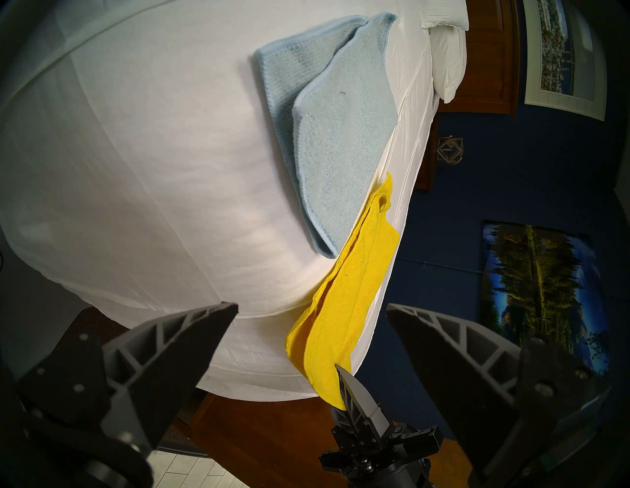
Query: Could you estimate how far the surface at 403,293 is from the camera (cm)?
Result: Looking through the camera, the surface at 403,293 is about 143.9 centimetres away.
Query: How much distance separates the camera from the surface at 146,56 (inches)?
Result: The camera is separated from the surface at 146,56 by 3.0 inches.
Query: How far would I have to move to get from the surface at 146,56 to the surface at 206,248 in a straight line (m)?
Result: Taking depth into account, the surface at 146,56 and the surface at 206,248 are 0.106 metres apart.
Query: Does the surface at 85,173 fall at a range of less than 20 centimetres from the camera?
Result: yes
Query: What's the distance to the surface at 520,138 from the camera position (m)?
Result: The depth of the surface at 520,138 is 1.589 metres.
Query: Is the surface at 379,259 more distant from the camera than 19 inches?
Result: no
